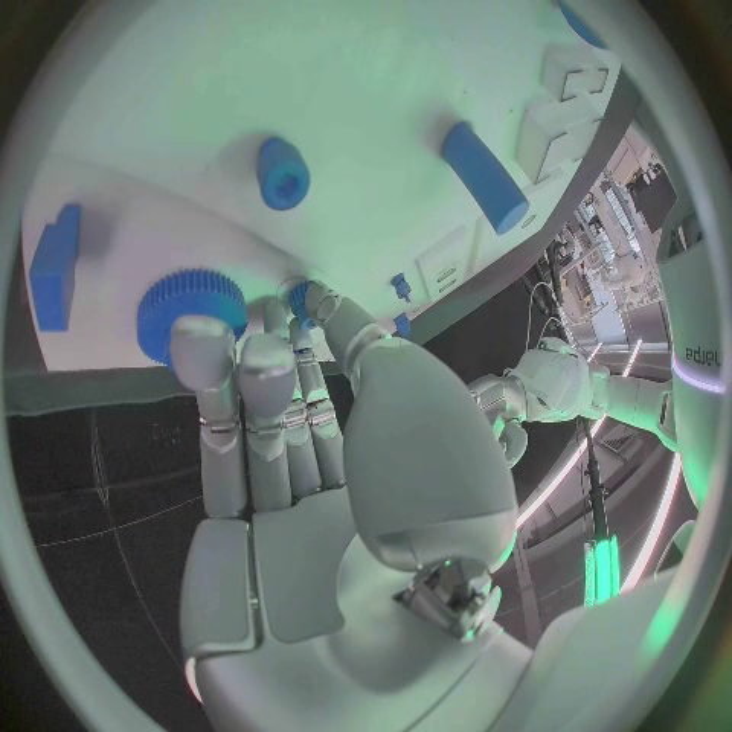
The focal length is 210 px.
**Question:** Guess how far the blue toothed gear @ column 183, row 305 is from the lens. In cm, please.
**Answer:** Maybe 7.0 centimeters.

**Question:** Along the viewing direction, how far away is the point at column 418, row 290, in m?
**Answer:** Looks like 0.232 meters.

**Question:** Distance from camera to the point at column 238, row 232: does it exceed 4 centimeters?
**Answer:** Yes

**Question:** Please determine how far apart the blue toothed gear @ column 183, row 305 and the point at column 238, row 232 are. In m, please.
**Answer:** My estimate is 0.036 meters.

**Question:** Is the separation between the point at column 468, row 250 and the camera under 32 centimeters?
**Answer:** Yes

